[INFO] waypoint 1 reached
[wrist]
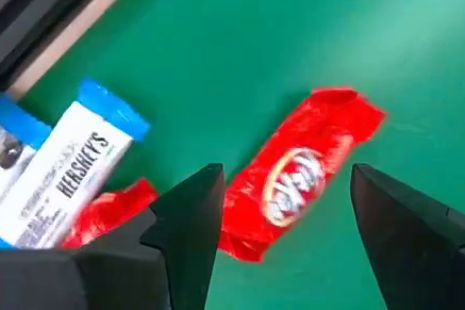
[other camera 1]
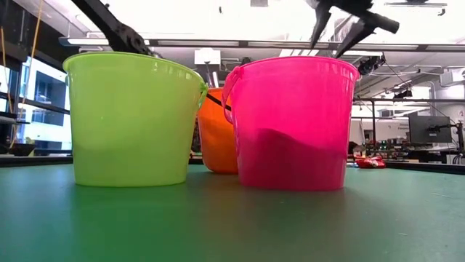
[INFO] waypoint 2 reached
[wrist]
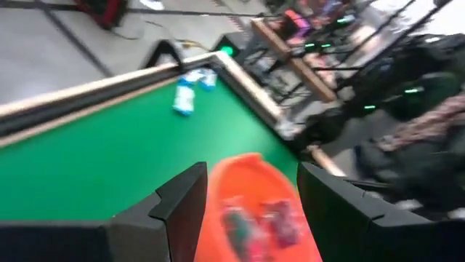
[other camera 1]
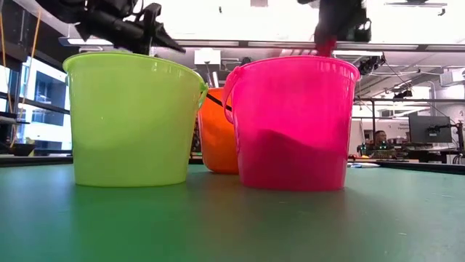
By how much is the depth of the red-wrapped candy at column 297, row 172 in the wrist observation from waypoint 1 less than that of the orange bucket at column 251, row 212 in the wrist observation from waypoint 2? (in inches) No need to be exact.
8 inches
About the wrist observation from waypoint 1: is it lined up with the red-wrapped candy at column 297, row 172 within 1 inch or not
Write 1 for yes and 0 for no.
1
